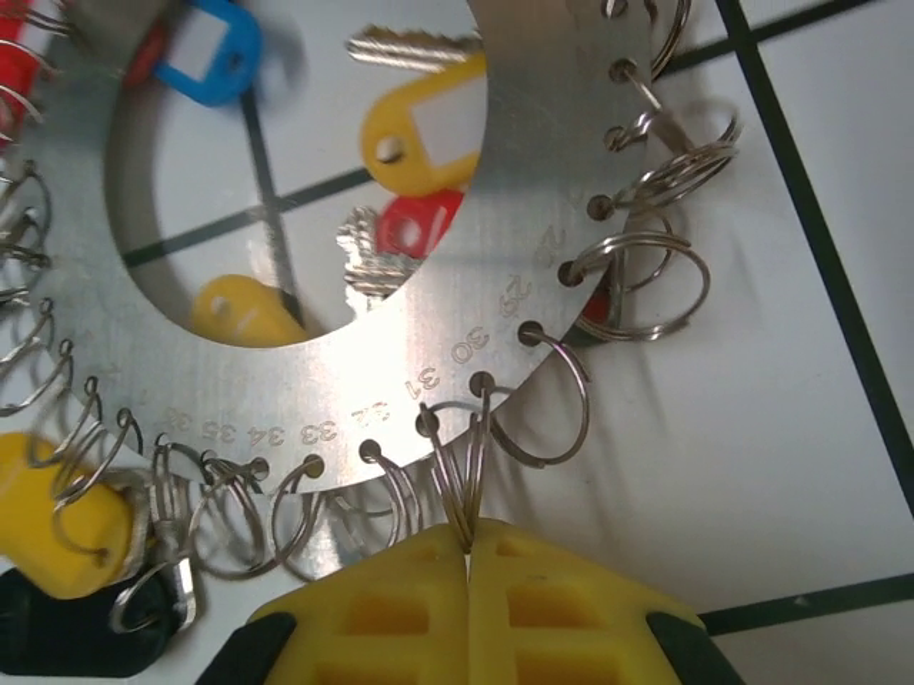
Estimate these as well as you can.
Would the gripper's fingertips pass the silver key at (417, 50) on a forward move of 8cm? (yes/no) yes
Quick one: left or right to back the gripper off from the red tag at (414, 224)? right
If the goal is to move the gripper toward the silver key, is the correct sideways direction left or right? left
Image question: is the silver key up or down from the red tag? up
